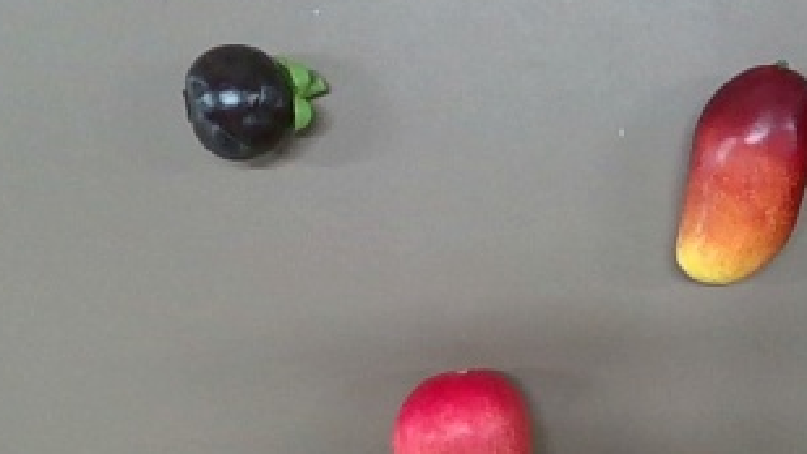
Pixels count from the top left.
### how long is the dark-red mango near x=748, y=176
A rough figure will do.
Looks like 12cm.

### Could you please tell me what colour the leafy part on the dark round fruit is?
Bright green

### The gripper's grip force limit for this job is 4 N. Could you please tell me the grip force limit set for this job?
4 N

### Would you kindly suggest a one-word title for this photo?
Fruit

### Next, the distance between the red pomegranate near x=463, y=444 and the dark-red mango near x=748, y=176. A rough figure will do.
Estimated: 20cm.

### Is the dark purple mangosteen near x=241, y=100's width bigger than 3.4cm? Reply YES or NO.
YES

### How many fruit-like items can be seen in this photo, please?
Three

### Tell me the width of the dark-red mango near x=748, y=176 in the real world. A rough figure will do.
I'd put it at 6cm.

